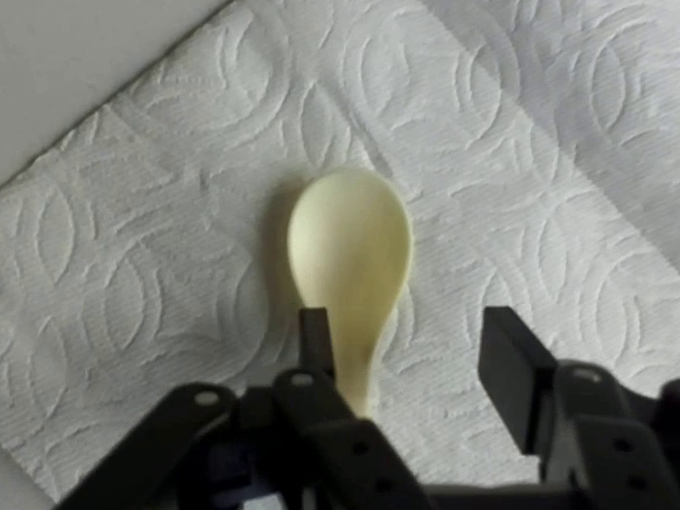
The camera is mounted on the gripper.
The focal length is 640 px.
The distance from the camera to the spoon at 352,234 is 0.18 m.
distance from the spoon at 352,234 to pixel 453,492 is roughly 0.10 m
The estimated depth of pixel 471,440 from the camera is 0.19 m.
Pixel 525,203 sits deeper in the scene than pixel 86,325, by 0.03 m.
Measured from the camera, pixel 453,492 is 0.10 m away.
